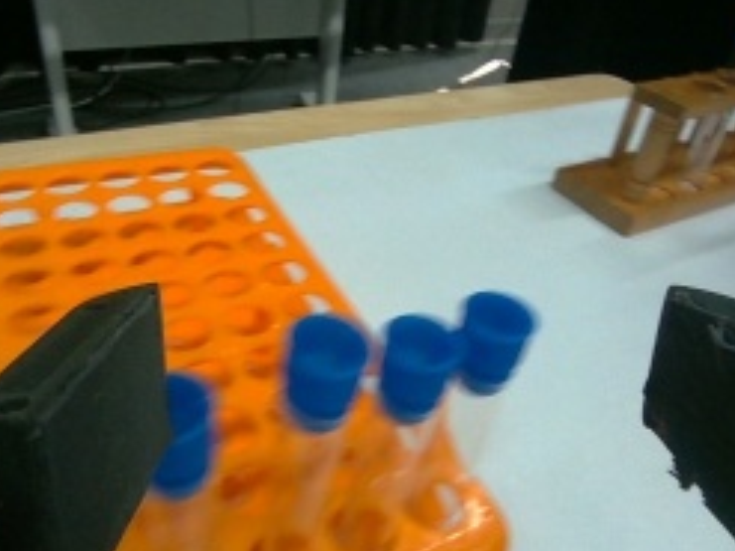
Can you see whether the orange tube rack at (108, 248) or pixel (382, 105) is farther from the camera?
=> pixel (382, 105)
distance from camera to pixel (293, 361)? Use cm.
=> 11.4
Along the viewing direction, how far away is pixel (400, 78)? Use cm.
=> 243.5
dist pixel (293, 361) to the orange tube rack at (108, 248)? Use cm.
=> 16.9
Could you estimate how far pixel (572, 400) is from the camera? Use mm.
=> 288
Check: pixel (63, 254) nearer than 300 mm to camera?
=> yep
